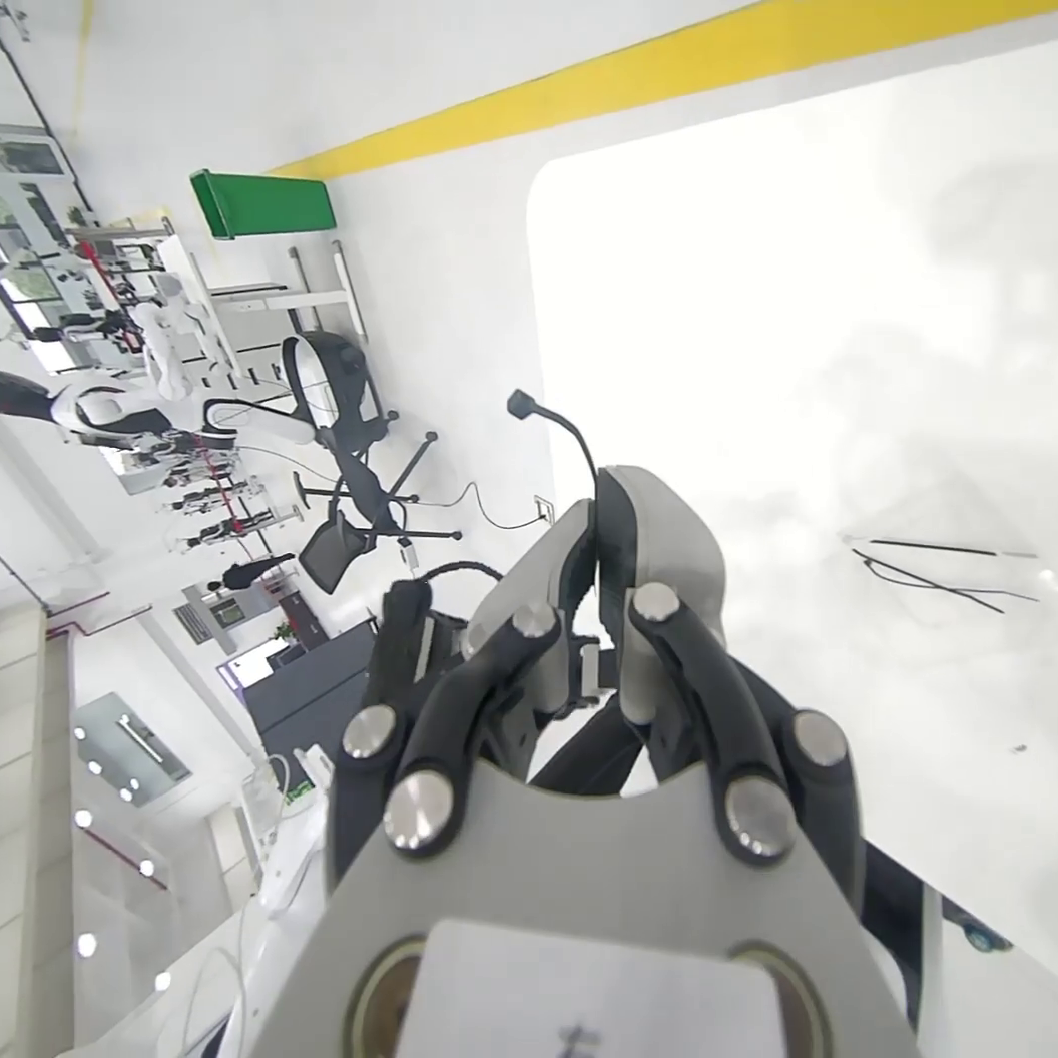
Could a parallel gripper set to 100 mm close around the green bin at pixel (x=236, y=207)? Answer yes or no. No
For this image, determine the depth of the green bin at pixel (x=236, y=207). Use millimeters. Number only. 1875
